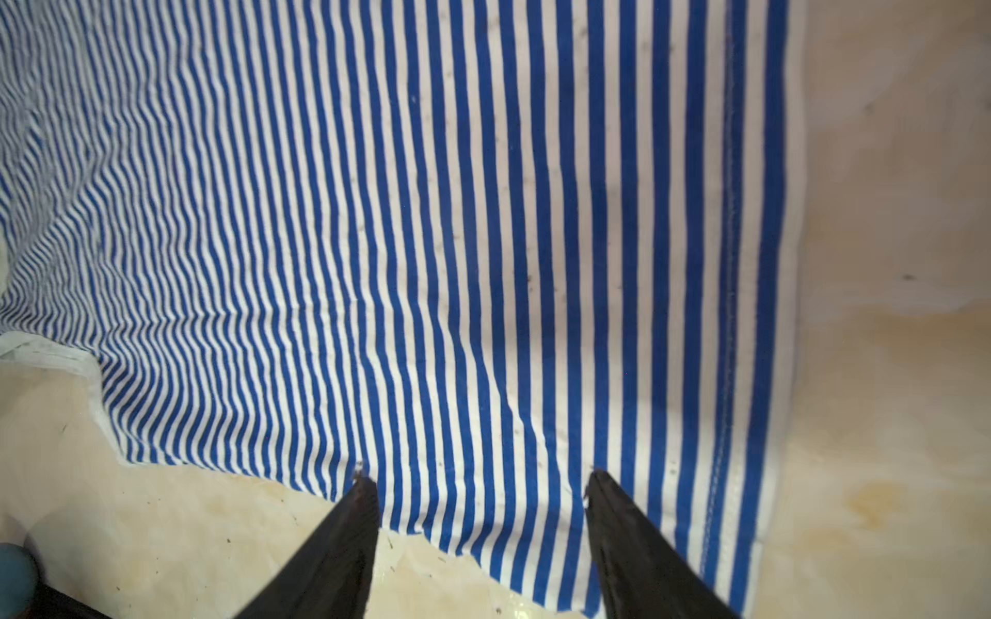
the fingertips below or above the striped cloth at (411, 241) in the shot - below
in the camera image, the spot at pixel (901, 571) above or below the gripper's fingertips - below
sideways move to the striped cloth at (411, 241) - left 2.7 centimeters
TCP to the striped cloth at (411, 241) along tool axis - 7.1 centimeters
